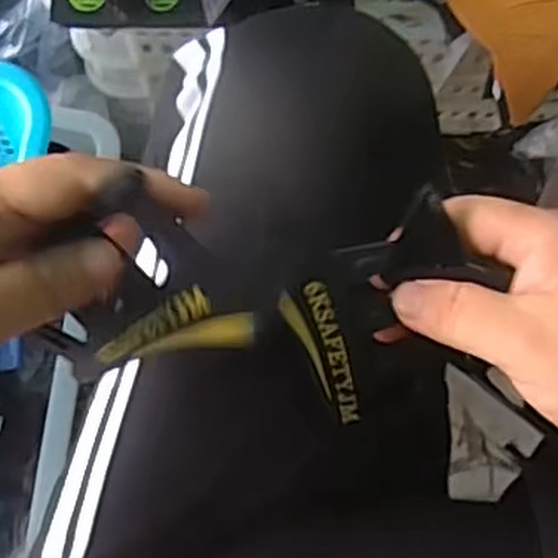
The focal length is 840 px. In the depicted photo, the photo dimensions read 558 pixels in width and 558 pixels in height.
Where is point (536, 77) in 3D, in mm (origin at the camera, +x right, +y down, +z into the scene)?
(169, -132, 548)

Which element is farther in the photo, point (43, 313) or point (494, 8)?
point (494, 8)

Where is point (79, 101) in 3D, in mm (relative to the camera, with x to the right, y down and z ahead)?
(-178, -158, 736)

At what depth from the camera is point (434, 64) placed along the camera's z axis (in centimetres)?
63.8

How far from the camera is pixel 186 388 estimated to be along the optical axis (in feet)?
1.16

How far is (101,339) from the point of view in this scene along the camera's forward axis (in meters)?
0.31

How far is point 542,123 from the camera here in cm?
76.5

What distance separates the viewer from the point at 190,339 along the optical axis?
0.29m

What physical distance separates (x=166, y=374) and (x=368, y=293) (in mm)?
94

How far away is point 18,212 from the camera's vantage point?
0.26 metres

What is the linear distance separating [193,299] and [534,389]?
0.12 meters

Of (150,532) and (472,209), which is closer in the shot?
(472,209)

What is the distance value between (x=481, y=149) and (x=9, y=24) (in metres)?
0.45

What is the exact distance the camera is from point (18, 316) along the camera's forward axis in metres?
0.26

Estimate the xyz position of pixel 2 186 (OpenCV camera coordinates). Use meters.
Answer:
(-0.085, -0.029, 0.255)

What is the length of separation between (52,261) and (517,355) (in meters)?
0.15

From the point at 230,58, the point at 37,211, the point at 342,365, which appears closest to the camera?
the point at 37,211

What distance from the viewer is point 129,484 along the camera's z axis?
35.3cm

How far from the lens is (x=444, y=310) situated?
0.30 m

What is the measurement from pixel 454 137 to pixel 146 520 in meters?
0.56

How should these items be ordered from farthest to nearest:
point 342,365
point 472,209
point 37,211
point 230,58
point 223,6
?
point 223,6
point 230,58
point 342,365
point 472,209
point 37,211

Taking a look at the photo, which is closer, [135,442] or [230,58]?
[135,442]

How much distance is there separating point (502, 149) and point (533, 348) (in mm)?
568
